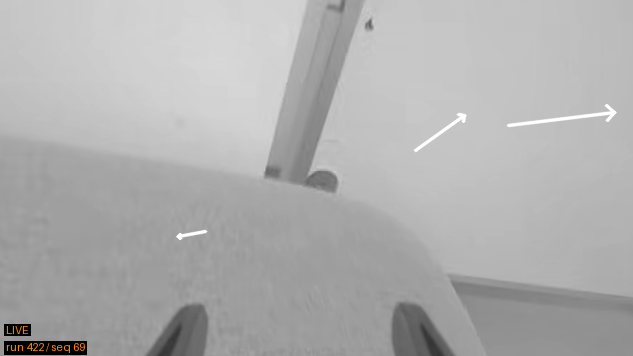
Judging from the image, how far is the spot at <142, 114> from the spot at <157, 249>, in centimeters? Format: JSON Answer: {"answer_cm": 27.6}
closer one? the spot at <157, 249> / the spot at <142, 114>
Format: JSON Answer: {"answer": "spot at <157, 249>"}
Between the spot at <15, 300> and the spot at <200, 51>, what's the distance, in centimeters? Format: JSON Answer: {"answer_cm": 32.9}
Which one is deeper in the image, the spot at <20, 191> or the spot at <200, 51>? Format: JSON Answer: {"answer": "spot at <200, 51>"}
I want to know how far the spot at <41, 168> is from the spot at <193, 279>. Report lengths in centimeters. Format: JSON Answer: {"answer_cm": 13.0}
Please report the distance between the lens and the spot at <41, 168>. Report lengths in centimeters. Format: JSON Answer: {"answer_cm": 28.6}
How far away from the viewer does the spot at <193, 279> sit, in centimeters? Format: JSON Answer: {"answer_cm": 25.2}
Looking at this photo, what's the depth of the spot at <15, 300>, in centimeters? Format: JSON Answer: {"answer_cm": 20.1}
